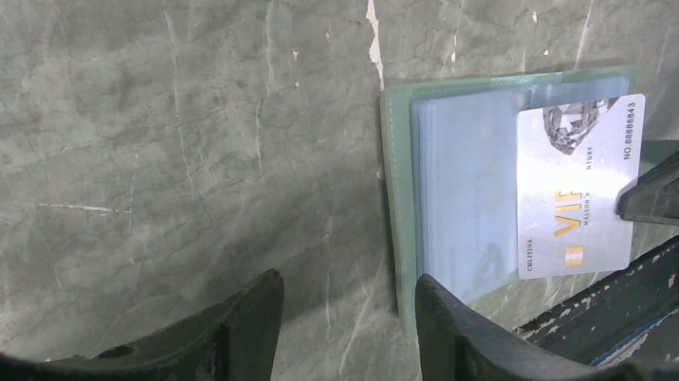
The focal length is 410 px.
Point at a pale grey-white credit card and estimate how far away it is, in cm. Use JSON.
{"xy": [579, 139], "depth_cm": 18.2}
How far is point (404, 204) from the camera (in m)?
0.160
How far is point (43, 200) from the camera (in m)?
0.112
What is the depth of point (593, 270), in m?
0.208
